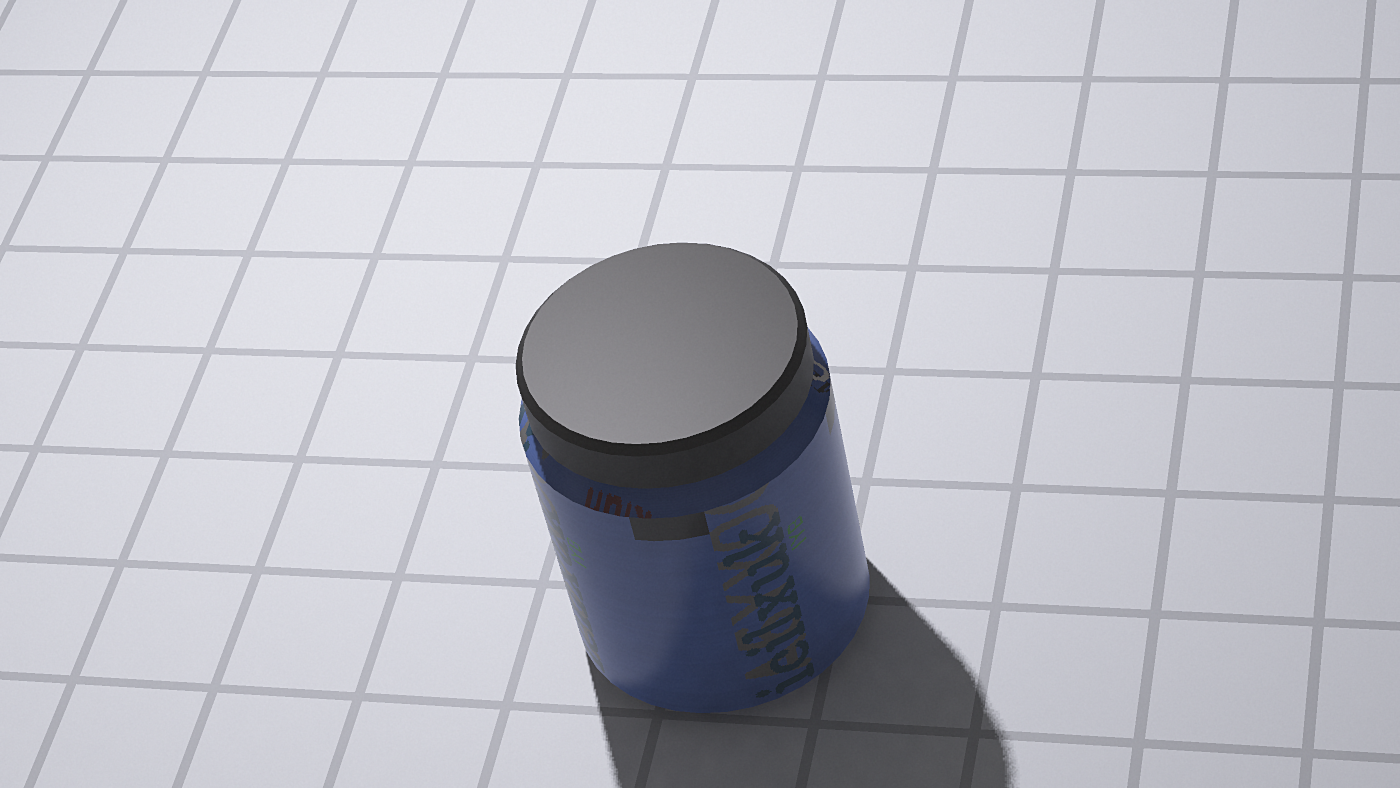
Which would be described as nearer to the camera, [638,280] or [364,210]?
[638,280]

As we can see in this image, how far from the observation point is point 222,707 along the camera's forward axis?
808mm

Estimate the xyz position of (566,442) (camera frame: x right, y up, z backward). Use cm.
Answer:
(-3.0, -1.1, -71.7)

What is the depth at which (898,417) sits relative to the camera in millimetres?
838

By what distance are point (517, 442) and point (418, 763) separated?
0.355 feet

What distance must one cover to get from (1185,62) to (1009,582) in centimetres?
20.0

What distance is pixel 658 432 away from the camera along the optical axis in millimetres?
711

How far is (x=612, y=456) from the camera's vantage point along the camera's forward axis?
2.336 feet

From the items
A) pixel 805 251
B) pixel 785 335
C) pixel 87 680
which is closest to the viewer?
pixel 785 335

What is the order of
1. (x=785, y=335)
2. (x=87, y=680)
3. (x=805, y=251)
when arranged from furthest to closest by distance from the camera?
(x=805, y=251), (x=87, y=680), (x=785, y=335)

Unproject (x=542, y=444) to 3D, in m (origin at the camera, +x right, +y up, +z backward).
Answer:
(-0.037, -0.012, -0.731)

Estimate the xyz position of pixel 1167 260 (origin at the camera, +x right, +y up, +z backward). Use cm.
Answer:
(12.8, 3.7, -86.2)

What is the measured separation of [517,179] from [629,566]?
0.732 feet

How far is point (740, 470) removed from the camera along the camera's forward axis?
721 mm

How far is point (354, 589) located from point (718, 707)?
0.376 ft

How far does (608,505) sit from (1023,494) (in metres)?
0.14

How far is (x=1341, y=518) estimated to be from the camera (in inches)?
31.09

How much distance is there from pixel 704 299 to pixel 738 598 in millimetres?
71

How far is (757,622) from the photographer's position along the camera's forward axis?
751 mm

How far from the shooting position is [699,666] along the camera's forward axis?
2.492 ft

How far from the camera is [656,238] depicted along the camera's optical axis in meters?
0.90

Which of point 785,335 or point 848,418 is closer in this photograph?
point 785,335
